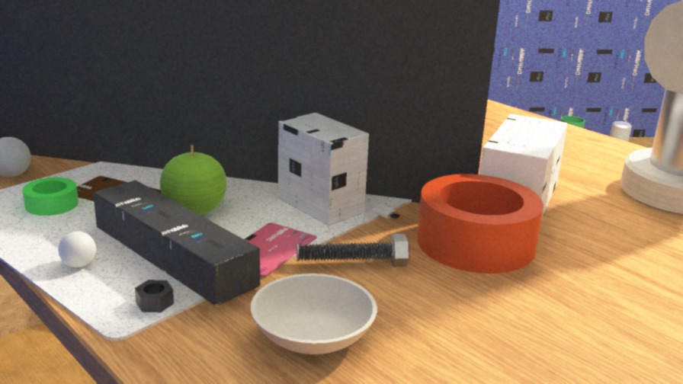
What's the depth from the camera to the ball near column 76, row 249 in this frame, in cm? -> Looking through the camera, the ball near column 76, row 249 is about 60.2 cm away.
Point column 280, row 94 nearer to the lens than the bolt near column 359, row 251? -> Nope
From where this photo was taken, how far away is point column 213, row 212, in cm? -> Relative to the camera, point column 213, row 212 sits at a depth of 72.4 cm.
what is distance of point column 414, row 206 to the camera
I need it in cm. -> The distance between the camera and point column 414, row 206 comes out to 76.2 cm.
